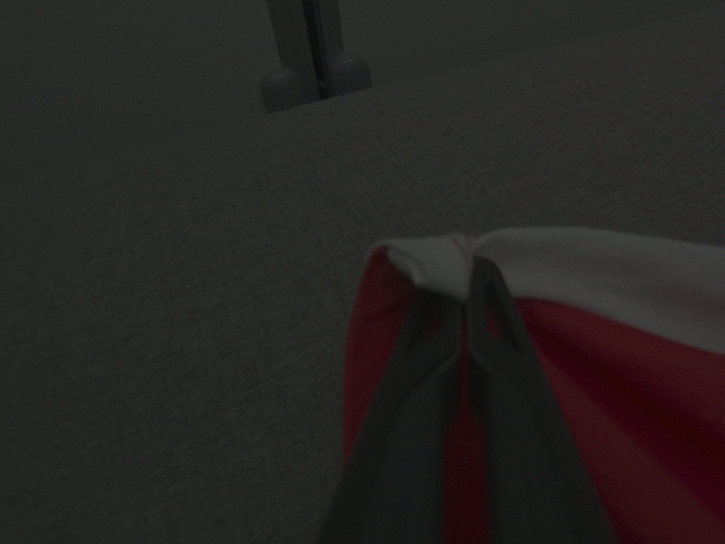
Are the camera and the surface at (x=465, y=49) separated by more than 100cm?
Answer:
nope
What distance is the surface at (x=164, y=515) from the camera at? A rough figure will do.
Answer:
12cm
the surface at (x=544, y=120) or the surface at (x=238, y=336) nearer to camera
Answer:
the surface at (x=238, y=336)
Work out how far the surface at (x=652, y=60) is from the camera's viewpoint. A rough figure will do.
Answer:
23cm
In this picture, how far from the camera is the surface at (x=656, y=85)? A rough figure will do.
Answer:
21cm
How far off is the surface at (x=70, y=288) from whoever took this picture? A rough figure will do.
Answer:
17cm
